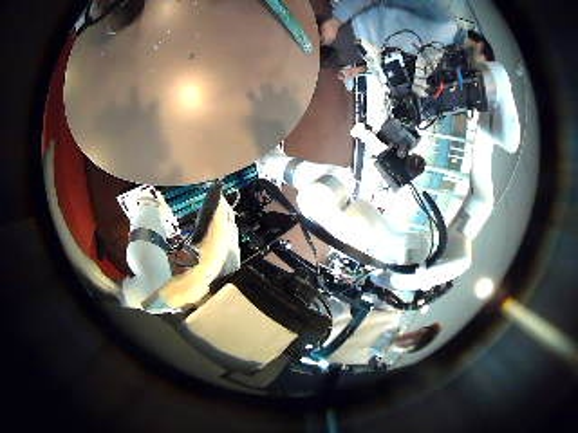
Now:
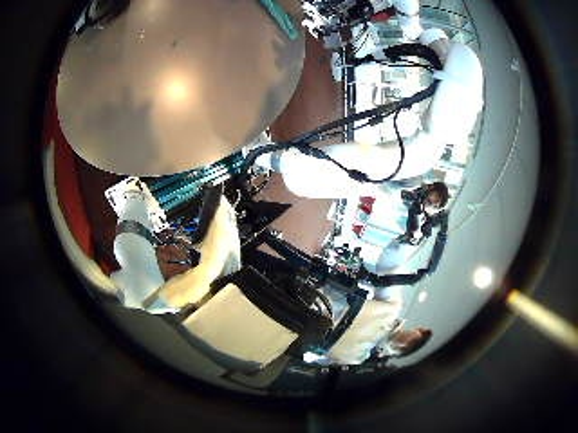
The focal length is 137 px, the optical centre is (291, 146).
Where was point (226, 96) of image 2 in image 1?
[242, 109]
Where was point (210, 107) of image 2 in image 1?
[225, 120]
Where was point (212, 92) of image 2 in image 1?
[227, 105]
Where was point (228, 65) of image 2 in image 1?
[244, 79]
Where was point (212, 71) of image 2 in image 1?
[228, 84]
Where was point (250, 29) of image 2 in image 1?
[265, 42]
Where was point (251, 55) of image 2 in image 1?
[267, 68]
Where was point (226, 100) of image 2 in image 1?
[241, 113]
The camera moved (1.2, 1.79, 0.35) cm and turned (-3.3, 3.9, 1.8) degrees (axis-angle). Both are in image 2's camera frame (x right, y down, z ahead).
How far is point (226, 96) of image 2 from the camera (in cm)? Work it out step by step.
In image 1: (242, 109)
Lens distortion: too large to triangulate
Depth ≈ 31.9 cm
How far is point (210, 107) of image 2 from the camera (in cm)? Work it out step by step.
In image 1: (225, 120)
Lens distortion: too large to triangulate
Depth ≈ 29.3 cm
